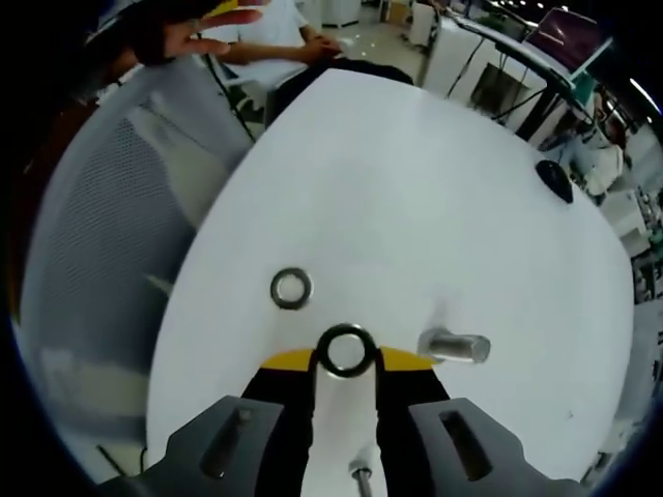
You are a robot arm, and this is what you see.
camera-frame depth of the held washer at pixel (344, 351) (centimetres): 15.5
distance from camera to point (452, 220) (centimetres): 20.0
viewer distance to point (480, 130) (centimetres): 25.8
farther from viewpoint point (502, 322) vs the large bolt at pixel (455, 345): point (502, 322)
